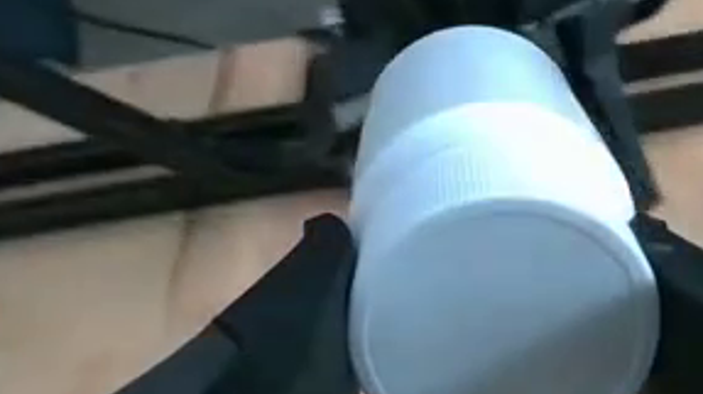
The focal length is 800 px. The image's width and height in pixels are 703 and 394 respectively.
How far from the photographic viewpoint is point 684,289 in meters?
0.081

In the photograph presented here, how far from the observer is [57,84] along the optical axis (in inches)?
18.87

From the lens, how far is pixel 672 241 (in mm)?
95

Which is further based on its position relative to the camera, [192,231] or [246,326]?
[192,231]

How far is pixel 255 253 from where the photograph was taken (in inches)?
19.72

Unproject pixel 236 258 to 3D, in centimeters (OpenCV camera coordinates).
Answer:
(-6.9, 3.6, 50.1)

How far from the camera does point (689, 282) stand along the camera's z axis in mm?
82

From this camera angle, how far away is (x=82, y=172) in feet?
1.911

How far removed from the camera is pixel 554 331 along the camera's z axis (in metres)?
0.089

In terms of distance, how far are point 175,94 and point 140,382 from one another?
1.948 feet

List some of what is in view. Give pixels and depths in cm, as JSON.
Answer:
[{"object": "bottle", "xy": [493, 241], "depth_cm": 8.6}]

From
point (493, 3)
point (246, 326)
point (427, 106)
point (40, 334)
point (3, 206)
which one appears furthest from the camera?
point (3, 206)

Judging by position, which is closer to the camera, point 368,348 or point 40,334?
point 368,348

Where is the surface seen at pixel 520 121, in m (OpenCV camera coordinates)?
(0.022, -0.010, 0.099)

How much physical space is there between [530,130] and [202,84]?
0.569 metres

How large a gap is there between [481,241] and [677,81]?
0.487 metres

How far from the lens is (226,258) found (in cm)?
50.3
